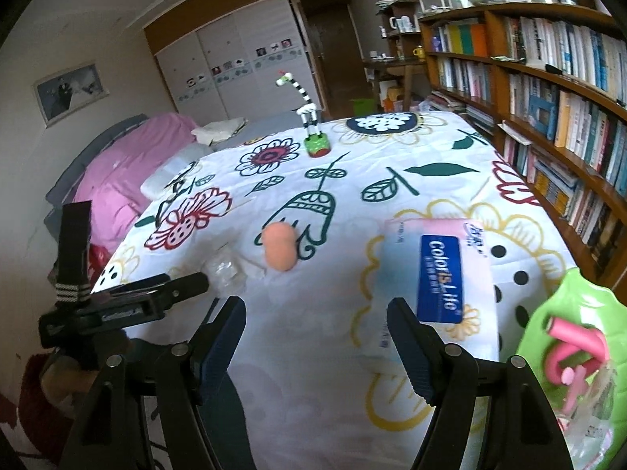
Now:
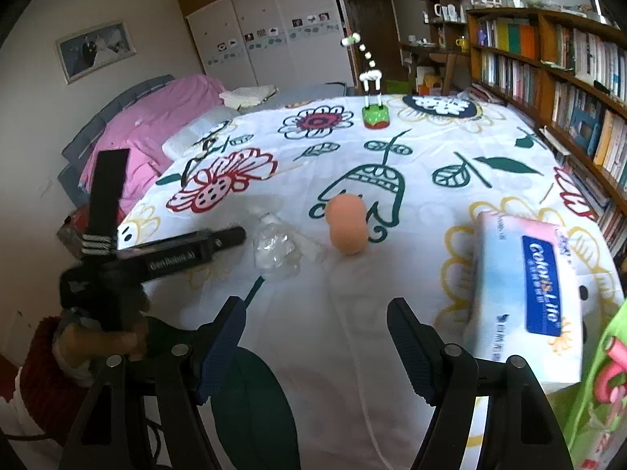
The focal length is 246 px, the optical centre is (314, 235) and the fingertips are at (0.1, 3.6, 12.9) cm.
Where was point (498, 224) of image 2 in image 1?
[399, 229]
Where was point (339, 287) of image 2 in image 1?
[274, 299]
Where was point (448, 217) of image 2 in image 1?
[371, 229]
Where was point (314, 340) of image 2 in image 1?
[255, 343]
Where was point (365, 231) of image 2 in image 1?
[296, 251]
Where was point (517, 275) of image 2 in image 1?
[412, 272]
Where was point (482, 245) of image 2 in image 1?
[382, 250]
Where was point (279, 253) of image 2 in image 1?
[226, 276]
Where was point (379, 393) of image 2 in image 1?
[307, 382]
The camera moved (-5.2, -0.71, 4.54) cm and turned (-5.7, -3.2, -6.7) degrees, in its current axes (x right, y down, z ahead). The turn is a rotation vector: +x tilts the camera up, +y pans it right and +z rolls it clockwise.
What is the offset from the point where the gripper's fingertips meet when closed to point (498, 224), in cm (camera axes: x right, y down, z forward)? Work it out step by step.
Match in image 1: (399, 229)
Lens distortion: too large to triangulate
Depth ~ 14.1 cm
Right of the camera ~ 13.3 cm
Down from the camera ~ -0.8 cm
Offset = (right, down, depth) - fingertips = (13.3, -0.8, 14.1) - (0.1, 3.6, 12.9) = (13.2, -4.4, 1.2) cm
Would the fingertips close on that exact spot? no
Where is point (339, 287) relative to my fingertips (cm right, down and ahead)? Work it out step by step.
Match in image 1: (274, 299)
Lens distortion: small
With the camera's turn undone = (274, 299) rotated by (5.7, 3.2, 6.7) degrees = (283, 269)
Parallax in x = 283 - 339 = -56 px
Pixels from centre = 283 - 314 = -31 px
Depth = (focal length * move right - pixels from centre * move ahead) / parallax = (246 * (-5.2) - (-31) * 4.54) / (-56) = (-1279.2 - (-140.74)) / (-56) = -1138.46 / (-56) = 20.3 cm
Right of the camera = (x - centre x) * depth / focal length = (339 - 314) * 20.3 / 246 = 2.1 cm
Down from the camera = (y - centre y) * depth / focal length = (287 - 235) * 20.3 / 246 = 4.3 cm
Offset = (right, down, depth) - fingertips = (2.1, 4.3, 20.3) - (0.1, 3.6, 12.9) = (2.0, 0.7, 7.4) cm
Would the fingertips close on that exact spot? no
